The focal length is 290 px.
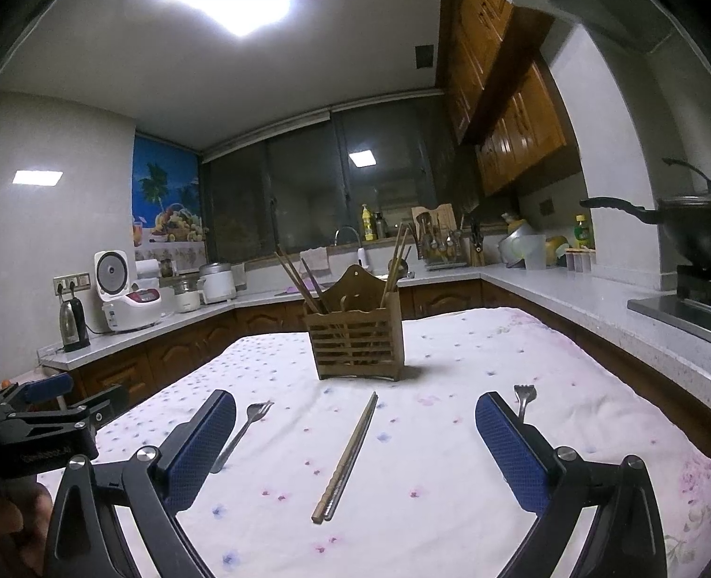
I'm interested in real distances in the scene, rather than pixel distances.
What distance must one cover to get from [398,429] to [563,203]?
5.101 feet

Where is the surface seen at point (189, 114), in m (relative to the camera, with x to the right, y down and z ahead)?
(-1.273, -1.383, 1.668)

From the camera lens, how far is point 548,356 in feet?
1.259

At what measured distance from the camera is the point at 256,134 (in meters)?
2.235

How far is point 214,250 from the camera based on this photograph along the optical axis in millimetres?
2440

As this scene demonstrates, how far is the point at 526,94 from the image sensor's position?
0.835 meters

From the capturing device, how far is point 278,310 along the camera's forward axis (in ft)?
5.270

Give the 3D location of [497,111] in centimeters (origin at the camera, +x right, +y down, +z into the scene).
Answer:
(75.5, -96.4, 119.8)

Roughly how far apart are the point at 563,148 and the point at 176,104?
2.318 m

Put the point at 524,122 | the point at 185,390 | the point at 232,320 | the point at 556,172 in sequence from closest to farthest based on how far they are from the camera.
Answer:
the point at 185,390
the point at 524,122
the point at 556,172
the point at 232,320

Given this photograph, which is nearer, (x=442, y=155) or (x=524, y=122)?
(x=524, y=122)

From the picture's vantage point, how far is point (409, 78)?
5.813 feet

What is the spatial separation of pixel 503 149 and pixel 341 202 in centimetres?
127.1

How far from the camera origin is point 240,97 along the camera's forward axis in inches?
66.76

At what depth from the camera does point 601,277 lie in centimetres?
69.6

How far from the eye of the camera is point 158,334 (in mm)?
1060

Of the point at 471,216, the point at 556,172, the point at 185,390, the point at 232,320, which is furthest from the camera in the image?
the point at 471,216

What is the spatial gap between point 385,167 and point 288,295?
4.061 ft

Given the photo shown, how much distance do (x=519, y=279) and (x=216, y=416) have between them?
1050 mm

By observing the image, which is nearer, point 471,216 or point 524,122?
point 524,122

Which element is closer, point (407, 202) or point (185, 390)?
point (185, 390)

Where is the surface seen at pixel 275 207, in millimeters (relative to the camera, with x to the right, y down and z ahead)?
(-674, -697, 2320)

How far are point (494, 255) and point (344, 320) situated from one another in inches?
65.38
